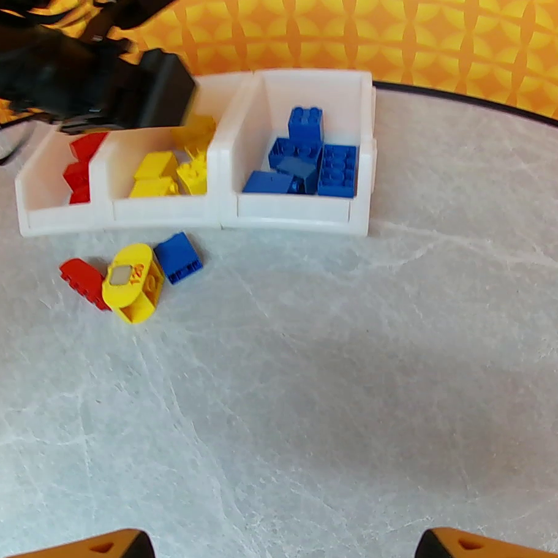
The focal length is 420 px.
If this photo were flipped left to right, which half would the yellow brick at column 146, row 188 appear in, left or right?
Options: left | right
right

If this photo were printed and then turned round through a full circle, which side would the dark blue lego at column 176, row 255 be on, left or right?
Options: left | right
left

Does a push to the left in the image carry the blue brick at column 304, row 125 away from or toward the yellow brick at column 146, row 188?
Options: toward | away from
toward

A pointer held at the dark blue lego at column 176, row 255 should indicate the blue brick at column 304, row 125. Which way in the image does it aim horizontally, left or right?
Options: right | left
right

